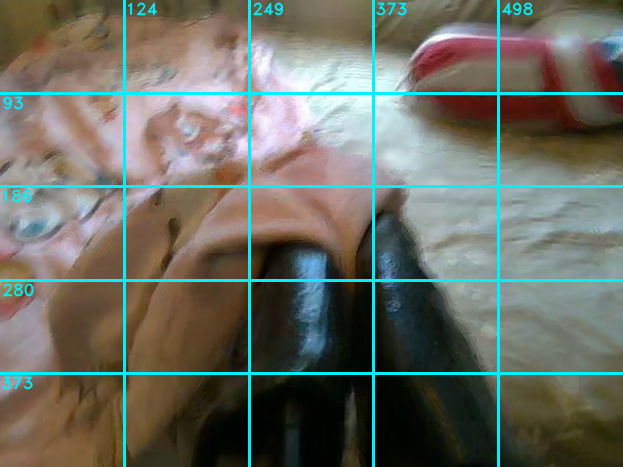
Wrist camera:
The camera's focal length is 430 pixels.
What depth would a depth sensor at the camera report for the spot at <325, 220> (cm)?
7.6

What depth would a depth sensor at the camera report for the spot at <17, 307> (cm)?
44.2

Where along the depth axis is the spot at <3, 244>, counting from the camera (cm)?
51.4

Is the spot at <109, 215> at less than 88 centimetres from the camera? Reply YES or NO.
YES.

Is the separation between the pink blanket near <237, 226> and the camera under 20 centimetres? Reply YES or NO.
YES.

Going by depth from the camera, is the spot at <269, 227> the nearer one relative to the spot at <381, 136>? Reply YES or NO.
YES.

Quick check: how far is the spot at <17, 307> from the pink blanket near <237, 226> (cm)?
47.9

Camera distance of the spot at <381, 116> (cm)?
102.5

